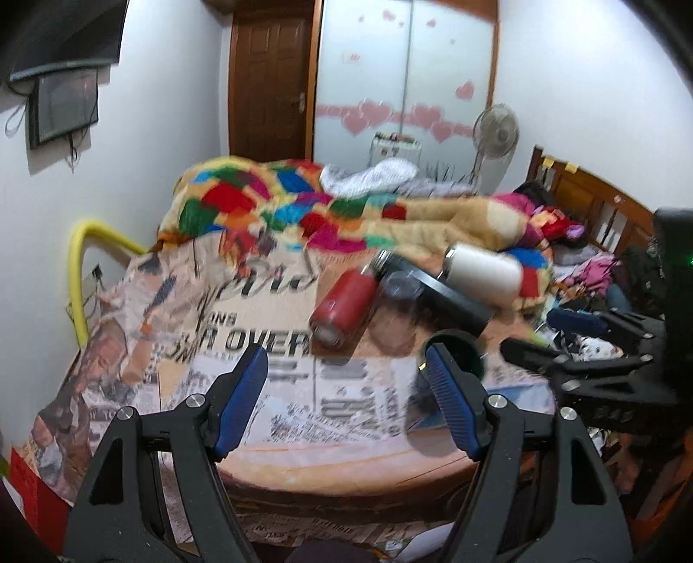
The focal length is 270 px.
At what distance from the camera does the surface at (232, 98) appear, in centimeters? 209.6
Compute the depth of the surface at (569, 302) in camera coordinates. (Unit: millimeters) 680
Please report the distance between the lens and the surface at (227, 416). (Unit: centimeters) 6.6
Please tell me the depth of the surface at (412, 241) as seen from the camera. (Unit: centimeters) 75.0
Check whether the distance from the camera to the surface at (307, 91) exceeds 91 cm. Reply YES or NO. YES
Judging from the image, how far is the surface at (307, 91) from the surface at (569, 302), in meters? 2.132
